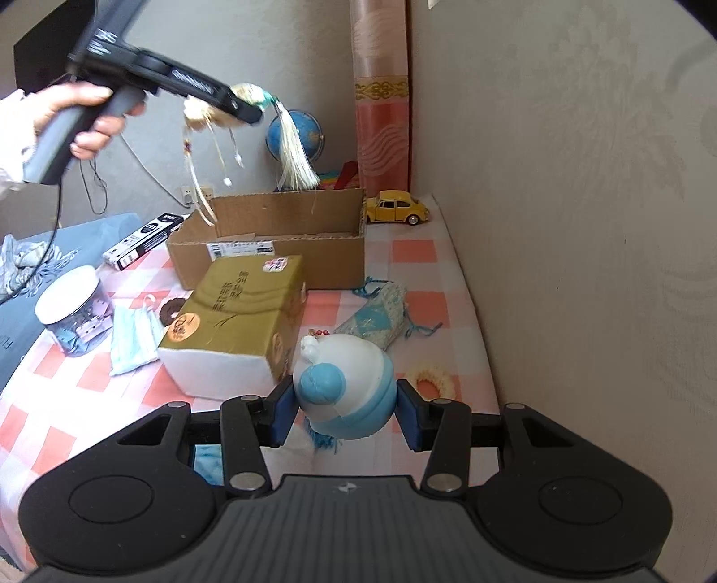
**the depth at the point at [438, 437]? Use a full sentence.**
In this image, the depth of the point at [438, 437] is roughly 7.5cm.

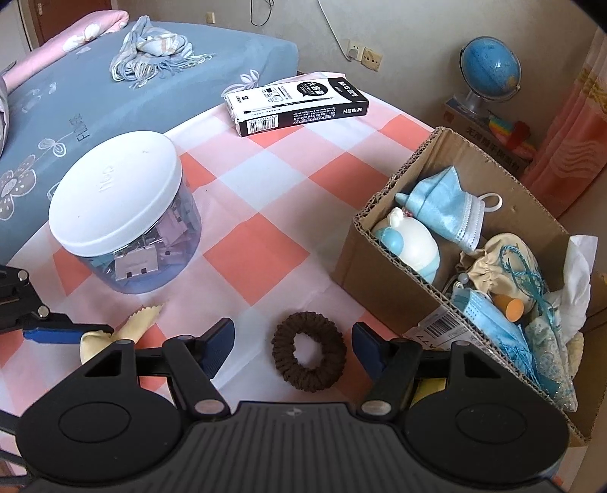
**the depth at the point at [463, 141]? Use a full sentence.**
In this image, the depth of the point at [463, 141] is roughly 17.4cm.

